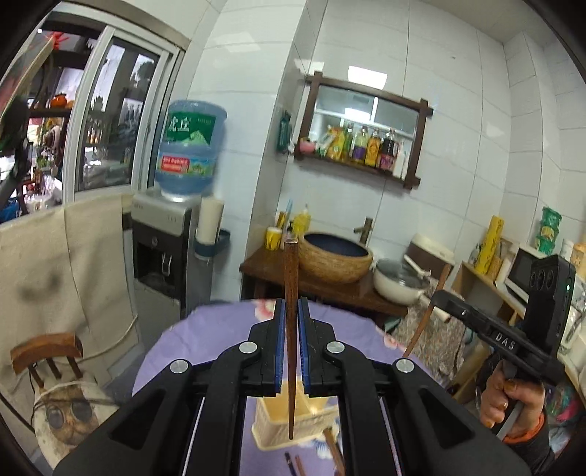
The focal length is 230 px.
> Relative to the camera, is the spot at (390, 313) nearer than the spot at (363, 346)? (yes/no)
no
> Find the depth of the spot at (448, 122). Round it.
99 centimetres
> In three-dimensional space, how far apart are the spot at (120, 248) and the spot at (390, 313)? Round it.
126 centimetres
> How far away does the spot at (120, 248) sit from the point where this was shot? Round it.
79 centimetres
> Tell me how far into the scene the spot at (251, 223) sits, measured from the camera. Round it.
102 centimetres
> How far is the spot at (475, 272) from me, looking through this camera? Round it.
102 centimetres
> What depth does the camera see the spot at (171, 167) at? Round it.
74 centimetres
